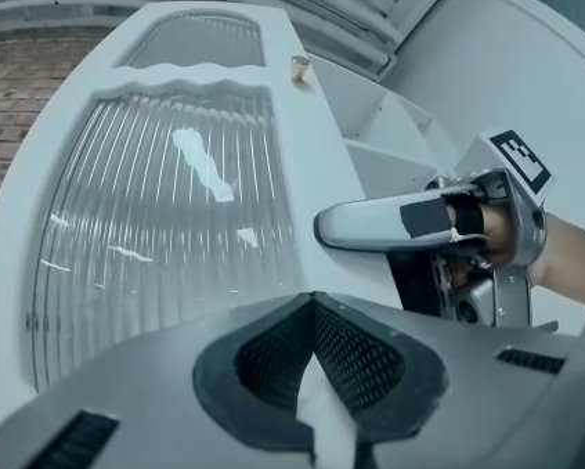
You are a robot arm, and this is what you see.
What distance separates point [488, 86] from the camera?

567 millimeters

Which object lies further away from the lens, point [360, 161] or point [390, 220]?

Point [360, 161]

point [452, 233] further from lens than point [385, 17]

No

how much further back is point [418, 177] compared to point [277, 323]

347 millimeters

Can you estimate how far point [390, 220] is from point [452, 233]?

36 millimeters

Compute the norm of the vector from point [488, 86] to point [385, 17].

869 millimeters

